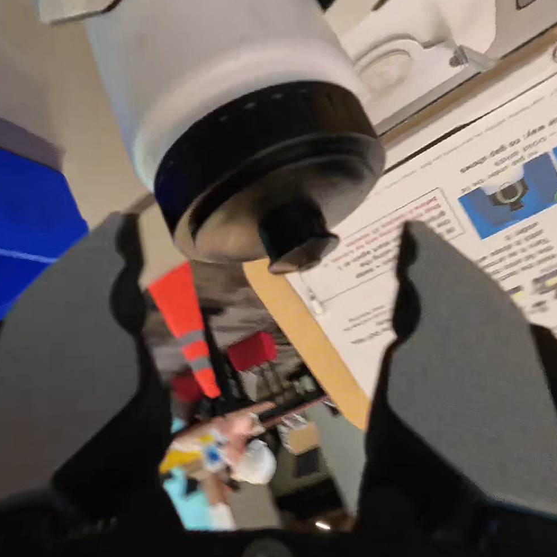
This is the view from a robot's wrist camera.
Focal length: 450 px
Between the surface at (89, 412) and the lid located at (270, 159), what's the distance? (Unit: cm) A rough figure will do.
6 cm
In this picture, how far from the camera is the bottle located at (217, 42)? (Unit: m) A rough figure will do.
0.10 m from the camera.
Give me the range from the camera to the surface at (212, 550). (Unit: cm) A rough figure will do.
Somewhere near 5 cm.
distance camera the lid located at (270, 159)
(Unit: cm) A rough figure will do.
About 10 cm from the camera.
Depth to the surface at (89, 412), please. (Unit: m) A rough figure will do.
About 0.07 m.
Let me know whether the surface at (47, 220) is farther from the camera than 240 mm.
Yes
